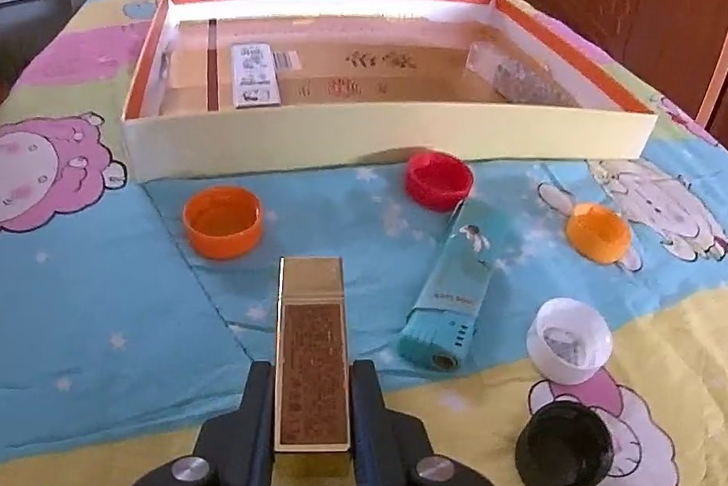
### the cartoon tablecloth at (43, 331) vs the tray at (384, 144), which is further away
The tray.

### What's the distance from my viewpoint to the gold box at (311, 361)? Use centimeters.
Approx. 11.6 cm.

### Width across the gold box at (311, 361), please. Use centimeters.
Approx. 1.8 cm.

